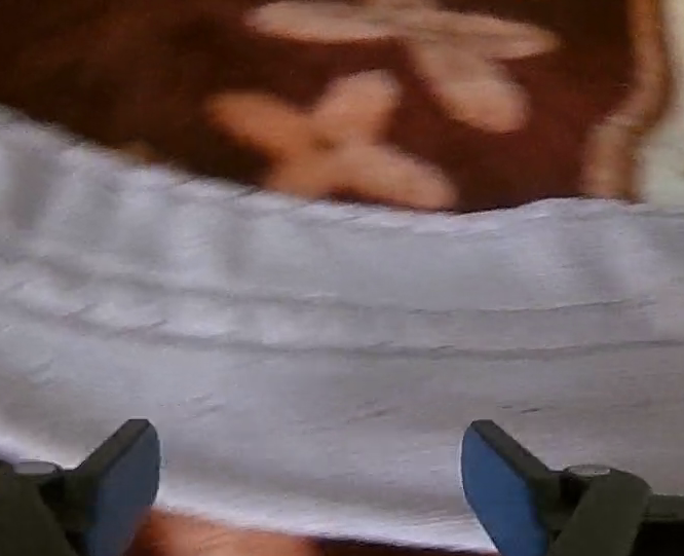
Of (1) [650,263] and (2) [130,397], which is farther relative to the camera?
(1) [650,263]

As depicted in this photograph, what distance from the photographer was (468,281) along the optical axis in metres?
0.278

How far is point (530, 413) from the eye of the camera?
23.5 cm

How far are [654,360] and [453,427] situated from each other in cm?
9.0

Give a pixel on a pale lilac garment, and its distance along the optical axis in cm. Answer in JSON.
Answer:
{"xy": [299, 295], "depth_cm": 25.3}

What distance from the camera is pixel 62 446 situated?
194 millimetres

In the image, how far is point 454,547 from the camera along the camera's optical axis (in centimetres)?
20.5

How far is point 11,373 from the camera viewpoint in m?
0.202

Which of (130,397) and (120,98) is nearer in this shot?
(130,397)

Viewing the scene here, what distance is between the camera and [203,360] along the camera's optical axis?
0.226 m

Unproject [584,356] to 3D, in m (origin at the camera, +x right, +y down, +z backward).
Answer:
(0.085, 0.028, -0.259)

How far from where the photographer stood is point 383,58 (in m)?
0.358

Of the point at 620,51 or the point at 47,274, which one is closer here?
the point at 47,274

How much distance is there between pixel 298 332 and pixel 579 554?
16.7 cm

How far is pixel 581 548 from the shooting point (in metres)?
0.080

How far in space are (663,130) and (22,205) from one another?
339mm

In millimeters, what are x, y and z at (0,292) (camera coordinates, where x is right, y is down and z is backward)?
(-104, 5, -216)

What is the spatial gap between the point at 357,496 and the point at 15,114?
19.2 cm
